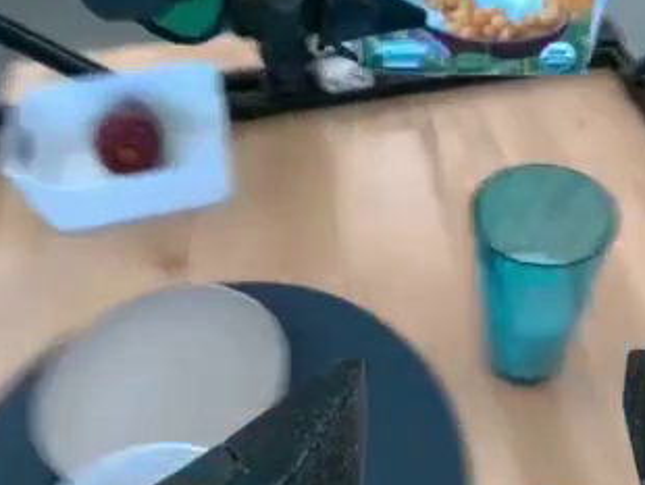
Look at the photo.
Question: The gripper is over the cup and must go to the apple. Which way across the image should it move, left or right?
Answer: Left

Question: If objects are stored in an array ordered by image column, with index 0 at the left, which gets the last index: the cup or the apple?
Answer: The cup

Question: If someone wrongly assumed the cup and the apple were equally far from the camera, would they overestimate or underestimate how big the cup is compared with the apple?
Answer: Overestimate

Question: Would a stick that only spans the distance from the camera to the apple be long enough to touch the cup from the camera?
Answer: Yes

